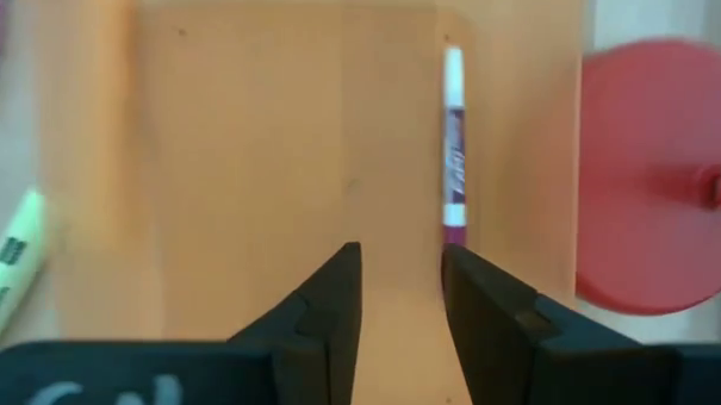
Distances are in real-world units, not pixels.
The direct distance between pixel (613, 218) and pixel (602, 113) works out to 0.055 m.
From where the picture was taken, pixel (602, 113) is about 0.195 m away.
In this image, the depth of pixel (290, 207) is roughly 0.198 m.
The distance from the camera to pixel (358, 53) is 0.195 m.
The estimated depth of pixel (629, 64) from the camera is 0.195 m.
Along the camera's viewing axis, pixel (583, 113) is 0.194 m out.
Straight-line distance, pixel (290, 207) to pixel (583, 113): 0.155 m.
Along the camera's viewing axis, pixel (28, 126) is 0.177 m out.
